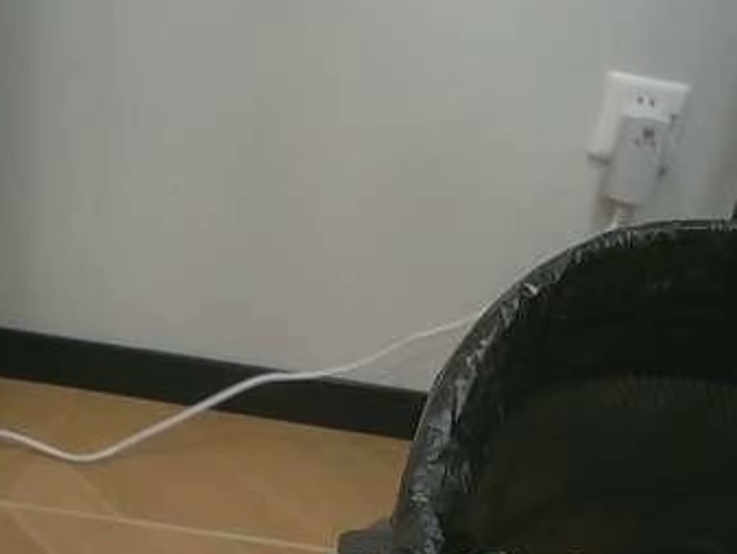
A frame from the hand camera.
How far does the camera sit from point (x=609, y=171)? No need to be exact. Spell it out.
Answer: Eighty-seven centimetres
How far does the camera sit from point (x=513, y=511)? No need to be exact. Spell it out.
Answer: Twenty-five centimetres
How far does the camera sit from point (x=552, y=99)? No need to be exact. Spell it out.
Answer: Eighty-seven centimetres
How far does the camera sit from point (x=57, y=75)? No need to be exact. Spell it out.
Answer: Eighty-six centimetres
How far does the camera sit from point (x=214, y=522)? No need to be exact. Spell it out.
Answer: Seventy-seven centimetres
